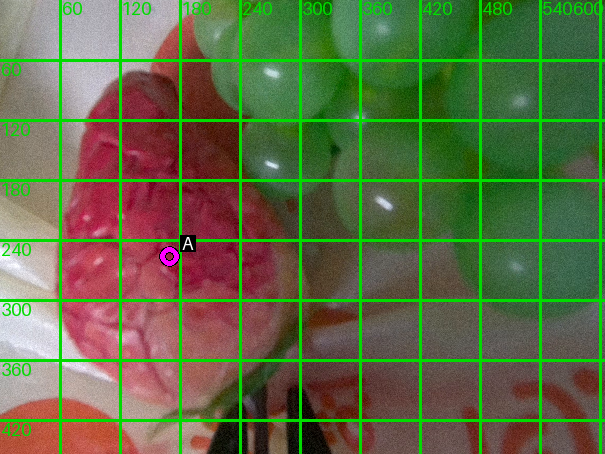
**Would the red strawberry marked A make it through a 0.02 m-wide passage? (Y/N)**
N

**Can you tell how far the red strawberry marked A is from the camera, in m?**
The camera is 0.062 m from the red strawberry marked A.

